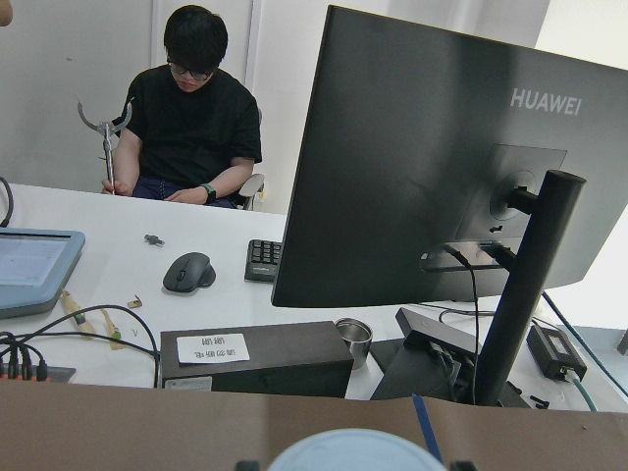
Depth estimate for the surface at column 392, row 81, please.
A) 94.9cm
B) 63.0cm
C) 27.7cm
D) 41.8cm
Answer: D
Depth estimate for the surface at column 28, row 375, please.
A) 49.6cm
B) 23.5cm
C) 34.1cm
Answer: A
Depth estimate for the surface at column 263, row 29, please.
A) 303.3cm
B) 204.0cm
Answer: B
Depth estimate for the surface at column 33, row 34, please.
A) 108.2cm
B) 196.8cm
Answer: B
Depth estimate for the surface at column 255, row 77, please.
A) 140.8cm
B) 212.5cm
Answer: B
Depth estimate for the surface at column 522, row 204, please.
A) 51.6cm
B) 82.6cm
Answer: A
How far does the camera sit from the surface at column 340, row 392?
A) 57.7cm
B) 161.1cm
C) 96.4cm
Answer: A
